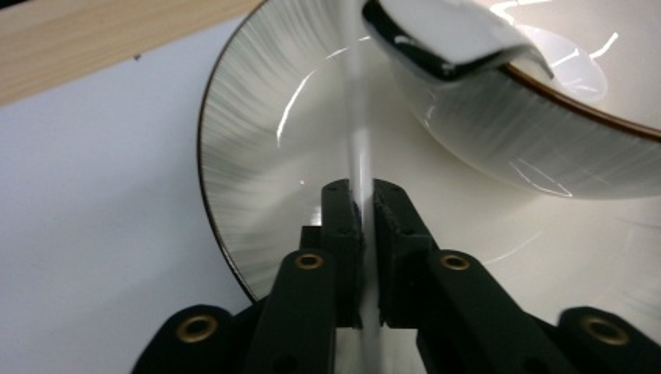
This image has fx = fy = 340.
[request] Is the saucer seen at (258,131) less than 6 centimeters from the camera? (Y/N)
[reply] N
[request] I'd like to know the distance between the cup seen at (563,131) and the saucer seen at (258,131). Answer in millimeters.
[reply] 95 millimeters
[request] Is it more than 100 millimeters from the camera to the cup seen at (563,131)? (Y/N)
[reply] N
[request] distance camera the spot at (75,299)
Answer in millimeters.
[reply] 117 millimeters
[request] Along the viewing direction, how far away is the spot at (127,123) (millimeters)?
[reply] 145 millimeters
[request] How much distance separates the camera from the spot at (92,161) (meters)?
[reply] 0.138 meters
